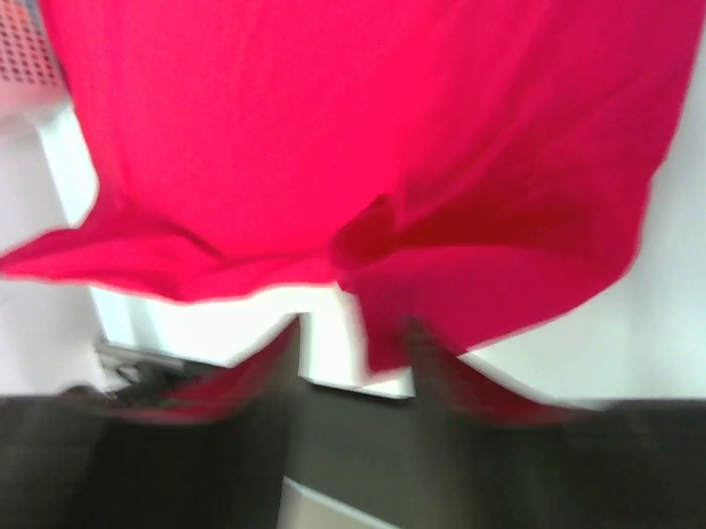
Prompt: left or right of the jaws: the cloth located at (447, 159)
(A) left (B) right
Response: B

Prompt: How far does the hand have to reach forward to get level with the cloth located at (447, 159)?
(A) 0.125 m (B) 0.045 m (C) 0.075 m
Response: A

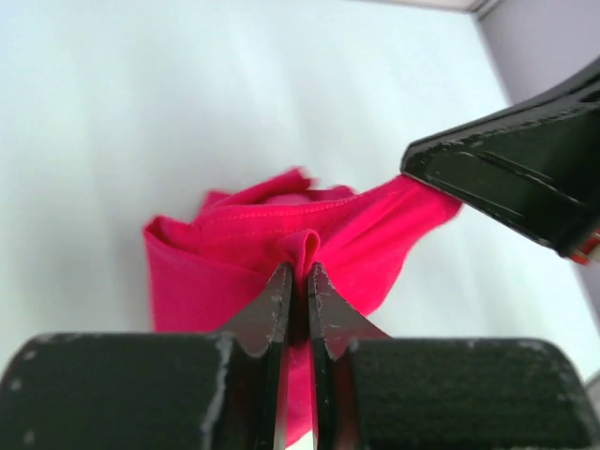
Prompt: left or right of the jaws: the cloth located at (226, 276)
(A) left (B) right
Response: A

